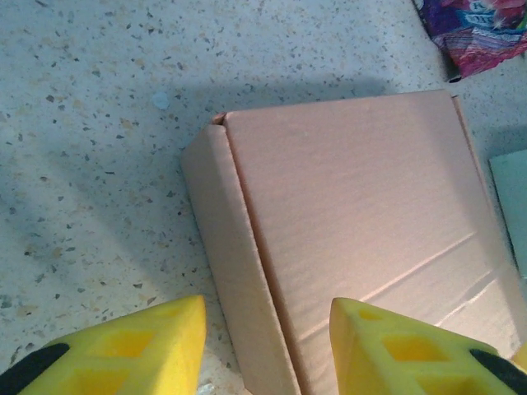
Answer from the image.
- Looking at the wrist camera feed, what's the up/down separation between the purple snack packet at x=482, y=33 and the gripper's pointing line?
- 74 mm up.
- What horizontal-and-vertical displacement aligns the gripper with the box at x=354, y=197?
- 33 mm to the right and 16 mm up.
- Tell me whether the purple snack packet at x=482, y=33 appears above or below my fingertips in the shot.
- Above.
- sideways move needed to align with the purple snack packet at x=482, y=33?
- 159 mm to the right.
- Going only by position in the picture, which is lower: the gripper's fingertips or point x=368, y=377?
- Point x=368, y=377.
